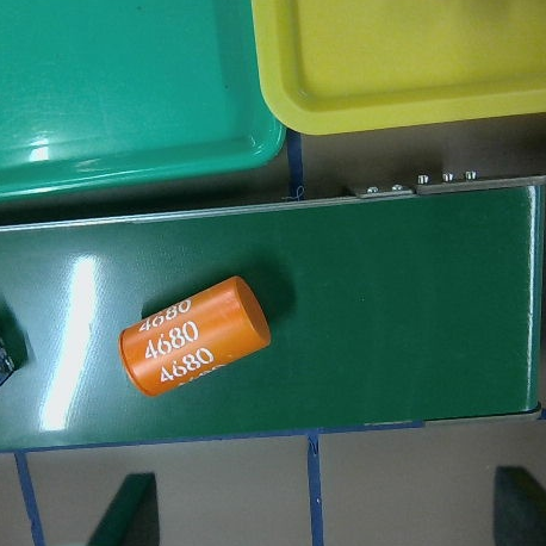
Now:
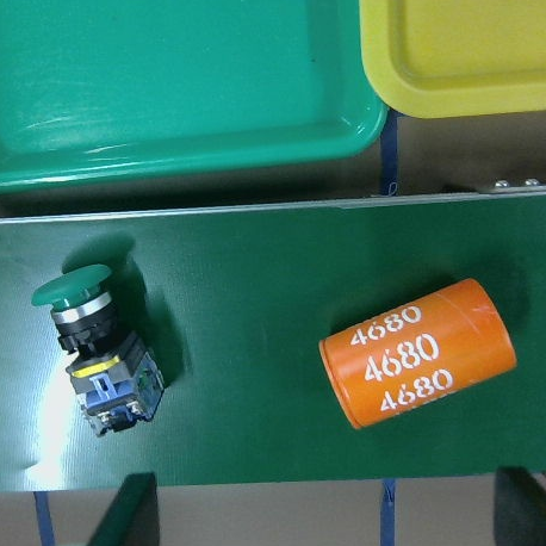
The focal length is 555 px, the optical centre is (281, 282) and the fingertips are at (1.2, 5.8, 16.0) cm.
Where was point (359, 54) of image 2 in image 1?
[258, 82]
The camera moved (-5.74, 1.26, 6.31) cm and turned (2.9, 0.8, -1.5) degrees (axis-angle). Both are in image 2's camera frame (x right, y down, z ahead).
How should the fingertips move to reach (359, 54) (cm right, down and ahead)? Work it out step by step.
In image 1: (258, 82)
Lens distortion: small
With the camera's turn undone = (258, 82) rotated by (-2.9, -0.8, 1.5) degrees = (255, 112)
Disparity in x = 255 - 359 = -104 px
Pixels from centre = 255 - 281 = -26 px
Depth = (focal length * move right - pixels from centre * move ahead) / disparity = (555 * (-5.74) - (-26) * 6.31) / (-104) = (-3185.7 - (-164.06)) / (-104) = -3021.64 / (-104) = 29.1 cm
Right of the camera = (x - centre x) * depth / focal length = (359 - 281) * 29.1 / 555 = 4.1 cm
Down from the camera = (y - centre y) * depth / focal length = (54 - 282) * 29.1 / 555 = -12.0 cm
Offset = (right, down, depth) - fingertips = (4.1, -12.0, 29.1) - (1.2, 5.8, 16.0) = (2.9, -17.8, 13.1) cm
Would the fingertips close on that exact spot? no
